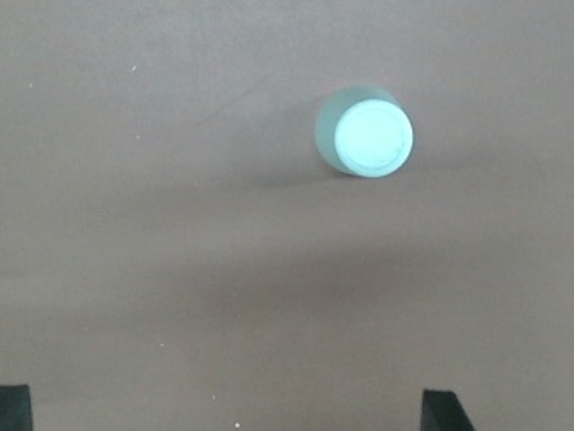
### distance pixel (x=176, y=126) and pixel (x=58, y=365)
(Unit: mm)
~238mm

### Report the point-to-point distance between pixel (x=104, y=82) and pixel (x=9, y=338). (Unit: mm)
Around 242mm.

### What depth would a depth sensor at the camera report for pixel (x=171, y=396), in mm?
Depth: 600mm.

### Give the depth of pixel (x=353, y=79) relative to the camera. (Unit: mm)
I'd say 546mm.

